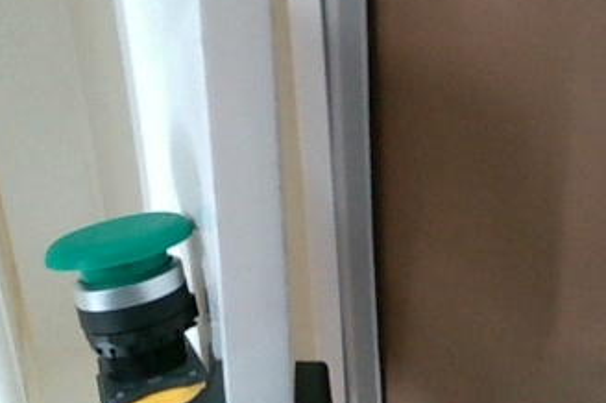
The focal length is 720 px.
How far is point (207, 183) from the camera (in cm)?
11.9
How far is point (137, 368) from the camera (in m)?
0.165
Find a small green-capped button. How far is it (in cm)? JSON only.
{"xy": [115, 252], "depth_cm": 16.5}
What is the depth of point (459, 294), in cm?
24.2
